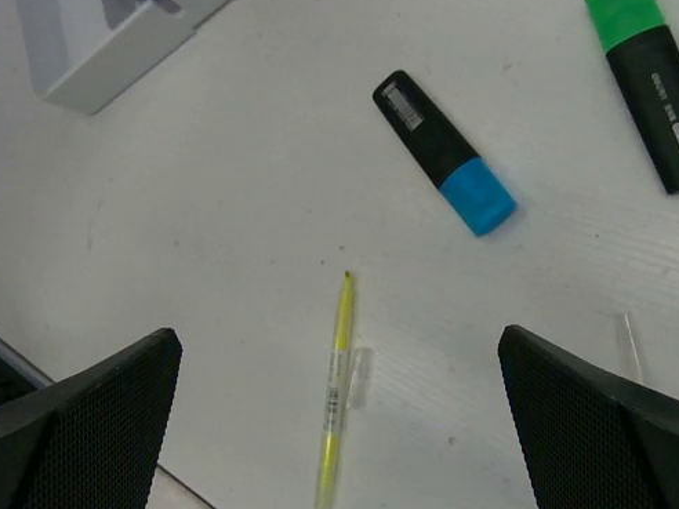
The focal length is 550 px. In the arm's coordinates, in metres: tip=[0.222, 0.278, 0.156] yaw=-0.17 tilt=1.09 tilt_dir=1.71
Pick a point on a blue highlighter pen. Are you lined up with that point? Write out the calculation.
Blue highlighter pen: pixel (439, 148)
Spot straight below the gripper: (486, 331)
Error right in the image: about -0.017 m
Error up in the image: about 0.094 m
Image right, in the arm's axes = (cos(yaw), sin(yaw)) = (cos(-0.17), sin(-0.17)) = (0.986, -0.169)
Image up, in the arm's axes = (-sin(yaw), cos(yaw)) = (0.169, 0.986)
Move = error right * image right + error up * image up = -0.017 * (0.986, -0.169) + 0.094 * (0.169, 0.986) = (-0.001, 0.096) m
Target = tip + move = (0.222, 0.278) + (-0.001, 0.096) = (0.221, 0.374) m
Distance to move = sqrt((-0.001)^2 + 0.096^2) = 0.096 m
Lined up (within 0.02 m)? 0.096 >= 0.02, so no
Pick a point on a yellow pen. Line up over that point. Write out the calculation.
Yellow pen: pixel (338, 375)
Spot straight below the gripper: (486, 331)
Error right in the image: about -0.084 m
Error up in the image: about -0.025 m
Image right, in the arm's axes = (cos(yaw), sin(yaw)) = (cos(-0.17), sin(-0.17)) = (0.986, -0.169)
Image up, in the arm's axes = (-sin(yaw), cos(yaw)) = (0.169, 0.986)
Move = error right * image right + error up * image up = -0.084 * (0.986, -0.169) + (-0.025) * (0.169, 0.986) = (-0.087, -0.010) m
Target = tip + move = (0.222, 0.278) + (-0.087, -0.010) = (0.135, 0.268) m
Distance to move = sqrt((-0.087)^2 + (-0.010)^2) = 0.088 m
Lined up before the move (within 0.02 m)? 0.088 >= 0.02, so no
